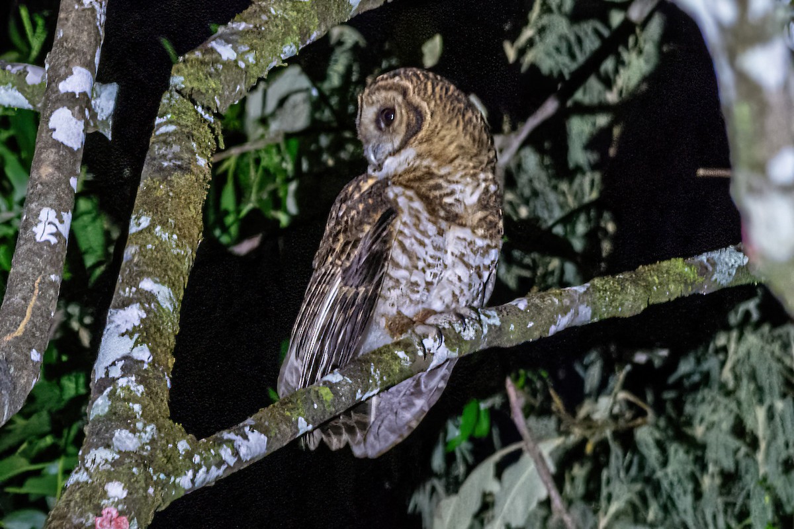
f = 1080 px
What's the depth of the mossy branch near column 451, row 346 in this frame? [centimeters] 91.1 centimeters
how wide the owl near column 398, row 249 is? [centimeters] 15.4 centimeters
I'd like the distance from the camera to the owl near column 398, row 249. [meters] 0.944 meters
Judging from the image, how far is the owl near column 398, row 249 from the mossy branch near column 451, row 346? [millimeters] 99 millimeters
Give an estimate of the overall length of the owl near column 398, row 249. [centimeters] 33.5 centimeters
